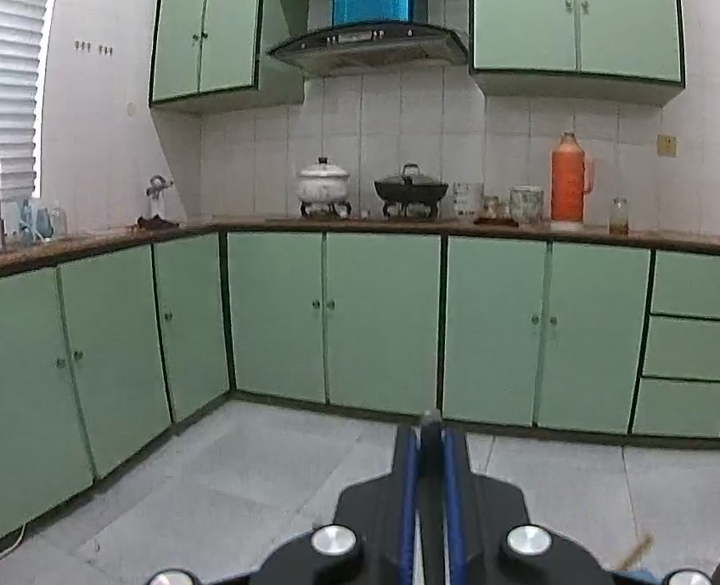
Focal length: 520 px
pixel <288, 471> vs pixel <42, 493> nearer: Pixel <42, 493>.
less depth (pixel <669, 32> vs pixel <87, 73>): Pixel <669, 32>.
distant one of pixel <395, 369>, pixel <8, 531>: Pixel <395, 369>.
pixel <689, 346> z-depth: 1.57 m.
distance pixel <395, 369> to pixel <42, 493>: 1.35 m.
